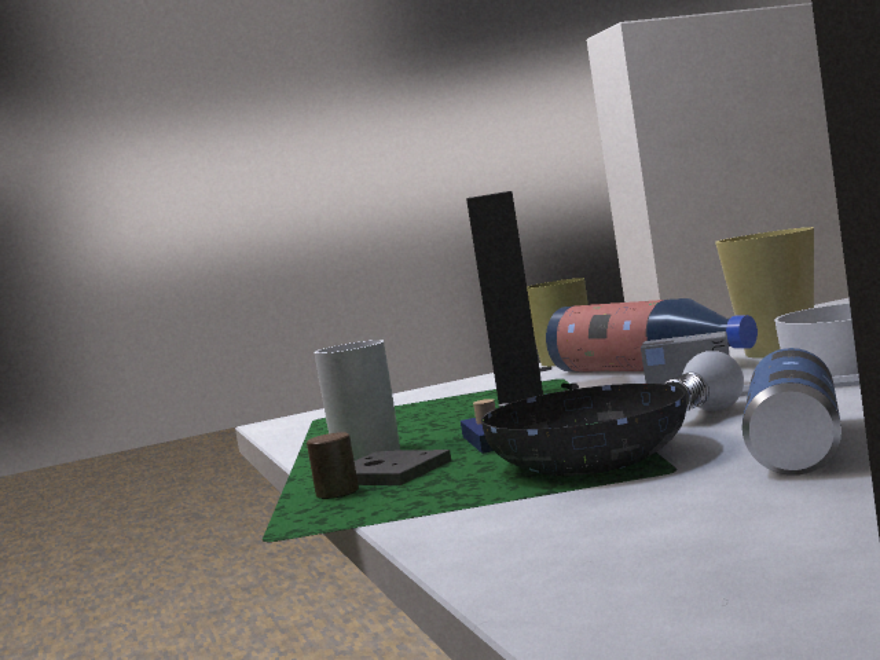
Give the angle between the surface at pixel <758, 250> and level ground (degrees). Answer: 83 deg
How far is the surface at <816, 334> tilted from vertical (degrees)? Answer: 3 deg
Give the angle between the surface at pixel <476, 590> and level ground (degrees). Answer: 0 deg
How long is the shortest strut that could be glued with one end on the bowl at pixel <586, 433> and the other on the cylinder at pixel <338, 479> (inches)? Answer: 3.6 inches
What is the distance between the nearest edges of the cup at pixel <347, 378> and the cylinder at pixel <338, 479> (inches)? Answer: 2.8 inches
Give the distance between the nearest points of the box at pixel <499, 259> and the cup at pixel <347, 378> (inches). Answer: 3.5 inches
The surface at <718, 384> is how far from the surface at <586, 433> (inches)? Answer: 7.0 inches
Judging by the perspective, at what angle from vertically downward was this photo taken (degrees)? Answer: 85 deg
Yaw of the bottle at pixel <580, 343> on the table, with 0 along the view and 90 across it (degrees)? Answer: 41 deg
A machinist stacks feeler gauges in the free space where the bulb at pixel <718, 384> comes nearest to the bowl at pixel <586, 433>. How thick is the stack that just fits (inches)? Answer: 0.9 inches
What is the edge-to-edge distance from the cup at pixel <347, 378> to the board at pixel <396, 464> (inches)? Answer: 0.2 inches
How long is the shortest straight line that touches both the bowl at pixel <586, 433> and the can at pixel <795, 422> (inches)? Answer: 1.5 inches
